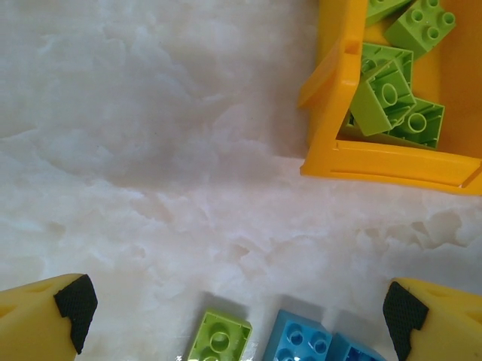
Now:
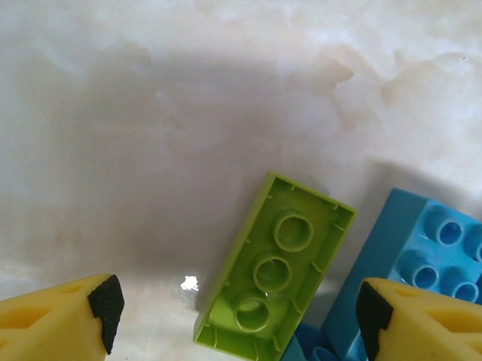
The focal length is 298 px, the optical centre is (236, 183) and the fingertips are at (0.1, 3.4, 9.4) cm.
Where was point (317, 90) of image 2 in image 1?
[230, 261]
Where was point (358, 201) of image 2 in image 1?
[261, 318]
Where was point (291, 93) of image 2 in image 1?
[217, 263]
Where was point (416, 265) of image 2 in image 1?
[285, 358]
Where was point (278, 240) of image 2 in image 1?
[212, 346]
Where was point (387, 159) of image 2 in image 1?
[274, 293]
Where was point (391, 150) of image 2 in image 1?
[275, 288]
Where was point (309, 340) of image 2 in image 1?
out of view
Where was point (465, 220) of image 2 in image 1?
[312, 329]
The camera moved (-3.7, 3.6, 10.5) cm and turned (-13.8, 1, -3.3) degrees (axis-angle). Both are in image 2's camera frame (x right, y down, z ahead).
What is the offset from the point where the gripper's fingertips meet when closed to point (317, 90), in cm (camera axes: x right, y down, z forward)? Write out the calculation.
In image 1: (230, 261)
Lens distortion: small
With the camera's turn undone = (230, 261) rotated by (13.8, -1, 3.3) degrees = (223, 187)
Parallax in y = 187 - 90 = 97 px
Pixels from centre = 187 - 183 = 4 px
Depth = (focal length * move down - pixels from centre * move ahead) / parallax = (298 * 3.6 - 4 * 10.5) / 97 = (1072.8 - 42) / 97 = 1030.8 / 97 = 10.6 cm
Right of the camera = (x - centre x) * depth / focal length = (317 - 236) * 10.6 / 298 = 2.9 cm
Down from the camera = (y - centre y) * depth / focal length = (90 - 183) * 10.6 / 298 = -3.3 cm
From the fingertips = (right, down, depth) - fingertips = (2.9, -3.3, 10.6) - (0.1, 3.4, 9.4) = (2.8, -6.7, 1.2) cm
Would closing now pinch that exact spot? no
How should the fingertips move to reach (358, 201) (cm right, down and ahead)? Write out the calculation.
In image 1: (261, 318)
Lens distortion: small
With the camera's turn undone = (261, 318) rotated by (13.8, -1, 3.3) degrees = (249, 240)
Parallax in x = 249 - 358 = -109 px
Pixels from centre = 249 - 236 = 13 px
Depth = (focal length * move right - pixels from centre * move ahead) / parallax = (298 * (-3.7) - 13 * 10.5) / (-109) = (-1102.6 - 136.5) / (-109) = -1239.1 / (-109) = 11.4 cm
Right of the camera = (x - centre x) * depth / focal length = (358 - 236) * 11.4 / 298 = 4.7 cm
Down from the camera = (y - centre y) * depth / focal length = (201 - 183) * 11.4 / 298 = 0.7 cm
From the fingertips = (right, down, depth) - fingertips = (4.7, 0.7, 11.4) - (0.1, 3.4, 9.4) = (4.6, -2.7, 2.0) cm
Would closing now pinch that exact spot? no
